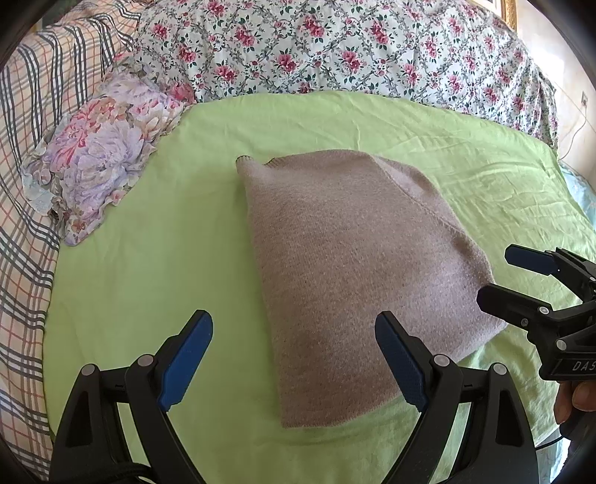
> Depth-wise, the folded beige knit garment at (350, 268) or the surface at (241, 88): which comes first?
folded beige knit garment at (350, 268)
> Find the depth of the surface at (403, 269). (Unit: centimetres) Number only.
17.8
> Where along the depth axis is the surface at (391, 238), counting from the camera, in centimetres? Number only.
19.4
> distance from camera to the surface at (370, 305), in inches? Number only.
6.3
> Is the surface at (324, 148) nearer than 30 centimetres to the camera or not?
No
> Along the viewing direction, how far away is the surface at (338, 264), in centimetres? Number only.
17.6
